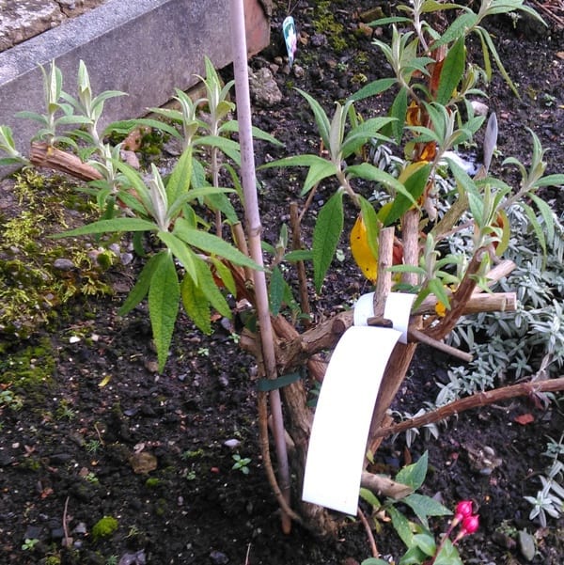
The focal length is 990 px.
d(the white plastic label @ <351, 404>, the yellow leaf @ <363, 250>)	14.1 centimetres
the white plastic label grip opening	2.5 centimetres
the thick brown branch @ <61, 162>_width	1.0 centimetres
